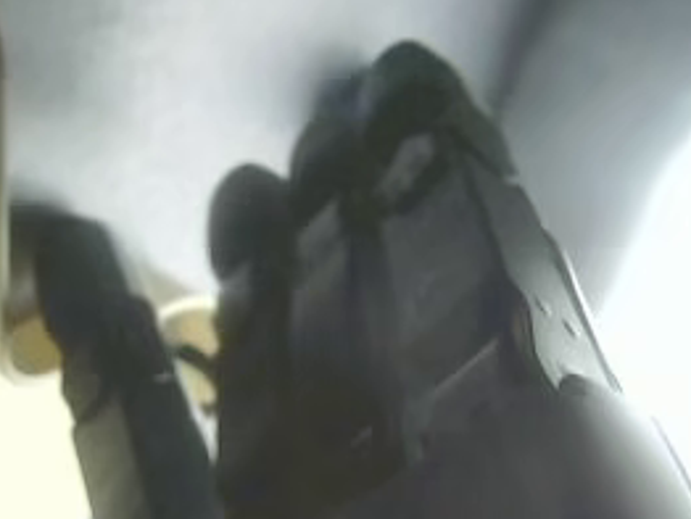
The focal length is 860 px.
| point column 138, row 38 observed depth | 18.5 centimeters |
| point column 623, row 69 vs point column 133, row 233 farther | Point column 623, row 69 |
| depth reading for point column 634, row 38 | 35.4 centimeters |
| point column 644, row 320 distance from lens | 39.8 centimeters |
| Euclidean point column 159, row 19–point column 634, row 38 | 22.2 centimeters |
